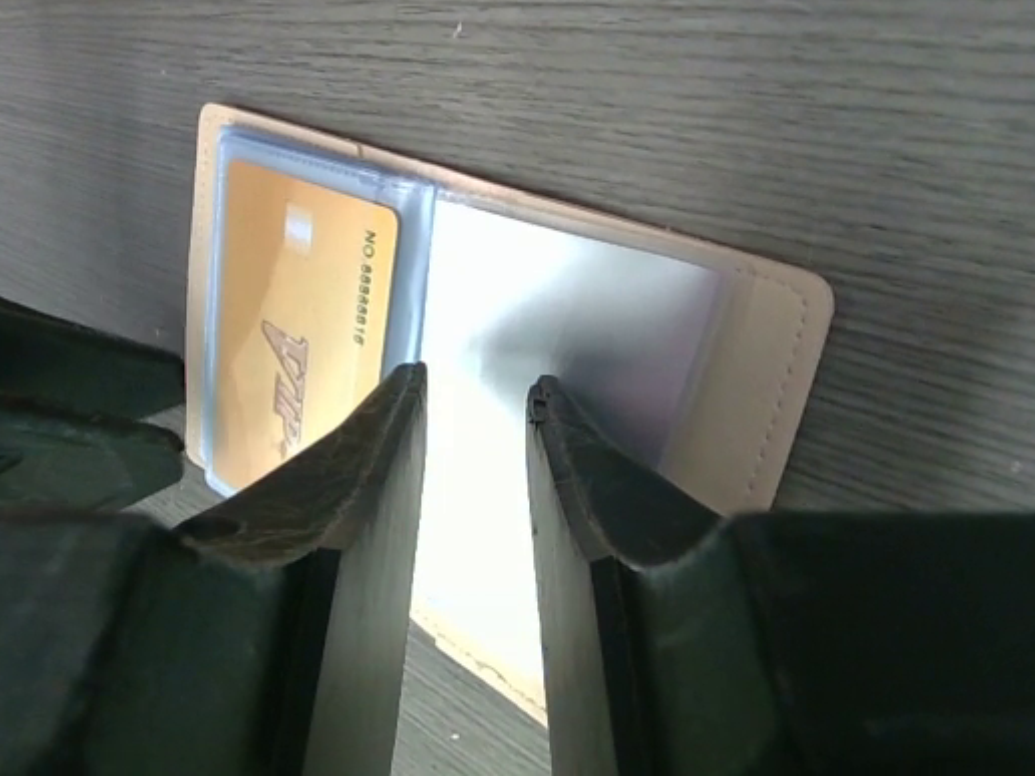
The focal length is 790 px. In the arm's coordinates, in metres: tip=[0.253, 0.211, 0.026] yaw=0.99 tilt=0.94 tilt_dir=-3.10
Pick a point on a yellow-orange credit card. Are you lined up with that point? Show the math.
Yellow-orange credit card: at (309, 249)
Where the gripper would land if lowered straight down: (510, 376)
Error right in the picture ≈ -0.048 m
Error up in the picture ≈ 0.024 m
Picture right, in the arm's axes = (cos(yaw), sin(yaw)) = (cos(0.99), sin(0.99)) = (0.549, 0.836)
Picture up, in the arm's axes = (-sin(yaw), cos(yaw)) = (-0.836, 0.549)
Move = error right × picture right + error up × picture up = -0.048 × (0.549, 0.836) + 0.024 × (-0.836, 0.549) = (-0.046, -0.027) m
Goal = tip + move = (0.253, 0.211) + (-0.046, -0.027) = (0.207, 0.184) m
Distance to move = √((-0.046)² + (-0.027)²) = 0.053 m
Lined up (within 0.02 m)? 0.053 ≥ 0.02, so no
